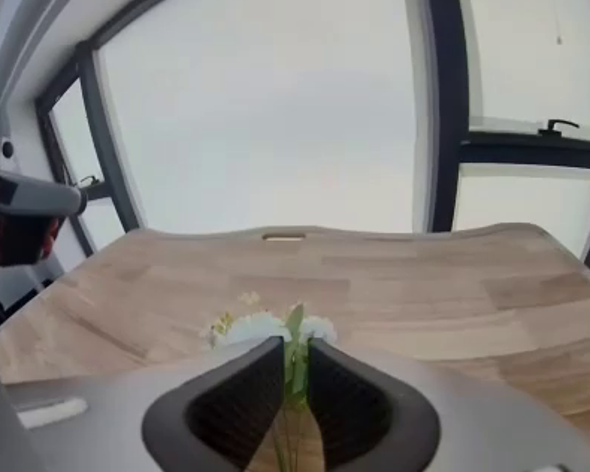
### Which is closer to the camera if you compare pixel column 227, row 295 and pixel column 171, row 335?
pixel column 171, row 335

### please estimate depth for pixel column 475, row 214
approx. 744 mm

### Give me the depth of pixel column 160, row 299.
approx. 414 mm

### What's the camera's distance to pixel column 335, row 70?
approx. 674 mm

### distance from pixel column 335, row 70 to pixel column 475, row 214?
approx. 758 mm

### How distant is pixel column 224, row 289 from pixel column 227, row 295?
approx. 22 mm

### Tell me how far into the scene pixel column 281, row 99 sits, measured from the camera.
approx. 768 mm

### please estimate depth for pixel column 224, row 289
approx. 426 mm

